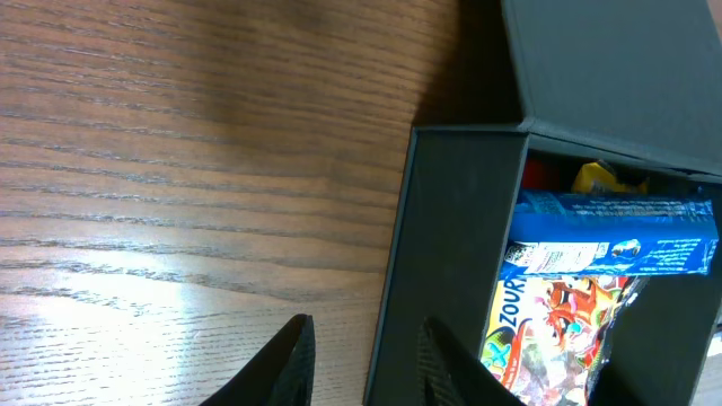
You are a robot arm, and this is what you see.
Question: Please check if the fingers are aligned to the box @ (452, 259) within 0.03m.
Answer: No

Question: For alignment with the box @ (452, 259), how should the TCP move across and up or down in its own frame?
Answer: Right 0.042m; down 0.026m

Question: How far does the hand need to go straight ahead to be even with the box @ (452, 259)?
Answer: 0.071m

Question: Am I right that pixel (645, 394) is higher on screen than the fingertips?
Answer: No

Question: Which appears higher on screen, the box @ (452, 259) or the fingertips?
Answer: The box @ (452, 259)

